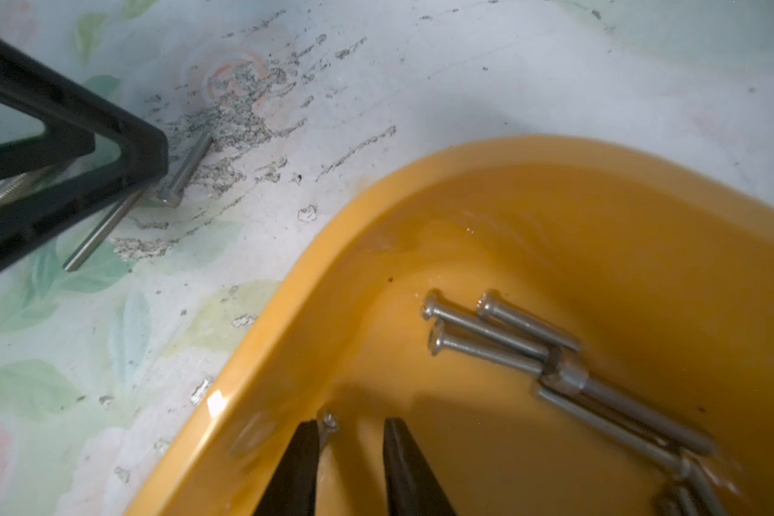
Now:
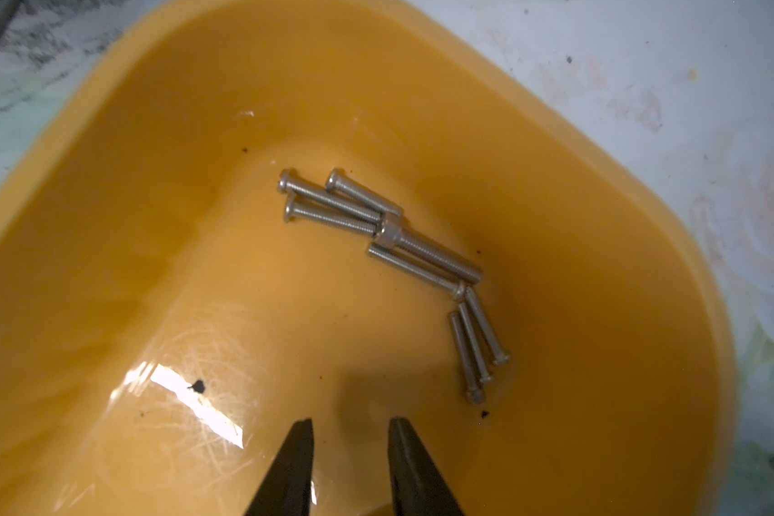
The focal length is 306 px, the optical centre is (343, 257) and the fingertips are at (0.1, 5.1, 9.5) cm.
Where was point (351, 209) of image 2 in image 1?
[512, 342]
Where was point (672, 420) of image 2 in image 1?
out of view
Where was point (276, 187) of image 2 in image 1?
[420, 313]
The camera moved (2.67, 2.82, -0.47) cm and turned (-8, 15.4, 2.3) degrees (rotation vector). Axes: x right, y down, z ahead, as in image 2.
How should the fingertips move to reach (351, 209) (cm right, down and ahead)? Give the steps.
Same point in image 1: (512, 342)
Lens distortion: small, but non-square pixels can throw off triangulation
Depth by eye ≈ 12.6 cm
Right of the camera ≈ 0.3 cm
Down from the camera ≈ -1.8 cm
Offset = (right, down, depth) - fingertips = (0.3, -1.8, 12.6) - (0.1, 5.1, 9.5) = (0.2, -6.9, 3.1) cm
If I closed now, would that point be between the fingertips? no
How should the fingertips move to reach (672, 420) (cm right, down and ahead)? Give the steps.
Same point in image 1: out of view, so can't triangulate
Depth by eye ≈ 8.2 cm
Right of the camera ≈ 8.8 cm
Down from the camera ≈ 4.0 cm
Offset = (right, down, depth) - fingertips = (8.8, 4.0, 8.2) - (0.1, 5.1, 9.5) = (8.7, -1.1, -1.3) cm
If I closed now, would that point be between the fingertips? no
